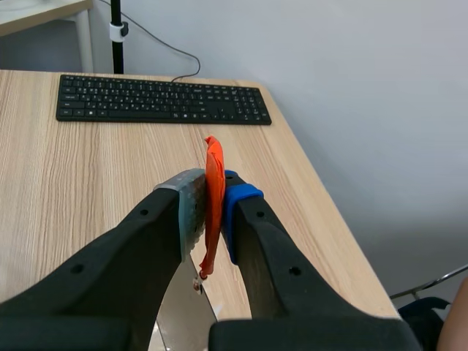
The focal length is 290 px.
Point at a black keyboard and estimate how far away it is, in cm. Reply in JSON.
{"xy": [88, 99], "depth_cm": 52.3}
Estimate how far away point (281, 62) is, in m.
0.677
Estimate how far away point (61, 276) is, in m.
0.061
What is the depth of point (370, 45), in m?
0.578
